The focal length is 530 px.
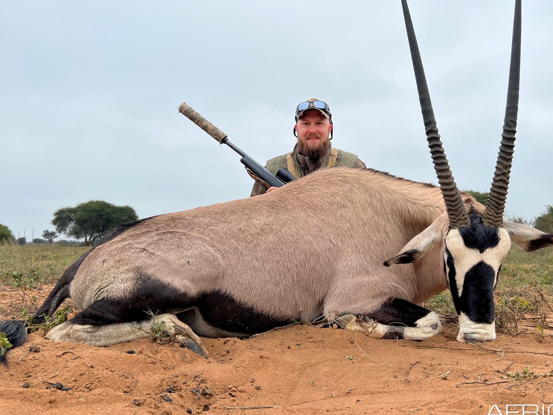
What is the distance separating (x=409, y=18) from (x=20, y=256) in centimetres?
1139

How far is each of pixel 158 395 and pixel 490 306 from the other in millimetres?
2666

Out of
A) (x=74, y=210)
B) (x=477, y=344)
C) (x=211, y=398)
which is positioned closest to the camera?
(x=211, y=398)

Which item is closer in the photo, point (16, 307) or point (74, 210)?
point (16, 307)

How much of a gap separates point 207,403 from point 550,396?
5.97 ft

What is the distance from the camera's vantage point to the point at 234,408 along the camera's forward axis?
2.99 m

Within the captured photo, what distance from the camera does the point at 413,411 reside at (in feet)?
8.70

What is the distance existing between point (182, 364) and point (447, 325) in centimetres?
288

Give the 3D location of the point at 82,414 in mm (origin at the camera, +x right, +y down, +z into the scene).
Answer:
(-982, 1047, 2718)

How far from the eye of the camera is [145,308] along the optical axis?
169 inches

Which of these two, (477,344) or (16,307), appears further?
(16,307)

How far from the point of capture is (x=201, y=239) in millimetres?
4681

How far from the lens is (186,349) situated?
397 cm

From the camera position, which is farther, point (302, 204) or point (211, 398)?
point (302, 204)

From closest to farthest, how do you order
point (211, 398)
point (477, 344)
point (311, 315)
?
point (211, 398)
point (477, 344)
point (311, 315)

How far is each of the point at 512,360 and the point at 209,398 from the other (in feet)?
6.93

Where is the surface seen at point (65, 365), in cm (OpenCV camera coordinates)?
(-137, 102, 347)

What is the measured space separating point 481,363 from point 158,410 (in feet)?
7.17

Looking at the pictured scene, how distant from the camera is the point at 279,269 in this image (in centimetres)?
479

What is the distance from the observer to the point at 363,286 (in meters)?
4.82

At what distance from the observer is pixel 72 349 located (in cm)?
387

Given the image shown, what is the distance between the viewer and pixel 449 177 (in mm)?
4589

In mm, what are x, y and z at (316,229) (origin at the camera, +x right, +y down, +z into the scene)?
(383, 207, 5031)
